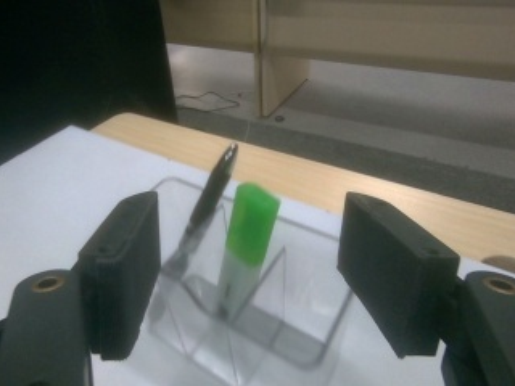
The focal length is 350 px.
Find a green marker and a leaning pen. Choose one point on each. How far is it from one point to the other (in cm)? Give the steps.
Green marker: at (247, 234), depth ≈ 18.4 cm
Leaning pen: at (203, 206), depth ≈ 20.1 cm
Gap in the image plane ≈ 2.7 cm
Depth gap = 20.1 − 18.4 = 1.7 cm
Distance = √(gap in the image plane² + depth gap²) = √(2.7² + 1.7²) = 3.2 cm
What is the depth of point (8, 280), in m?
0.307
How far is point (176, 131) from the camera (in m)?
0.524
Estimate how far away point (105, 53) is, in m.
1.342
